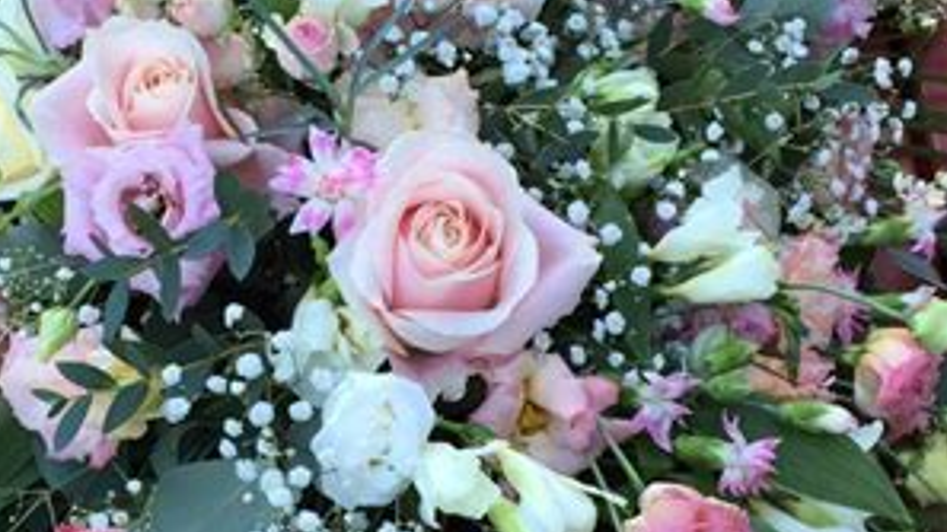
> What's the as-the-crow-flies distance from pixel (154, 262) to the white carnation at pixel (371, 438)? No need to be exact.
~4 inches
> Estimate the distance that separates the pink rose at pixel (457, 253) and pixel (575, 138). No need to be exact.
~5 inches
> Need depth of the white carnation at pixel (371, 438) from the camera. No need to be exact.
~37 inches
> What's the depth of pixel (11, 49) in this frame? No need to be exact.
~42 inches
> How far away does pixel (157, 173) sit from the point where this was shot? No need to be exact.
~39 inches
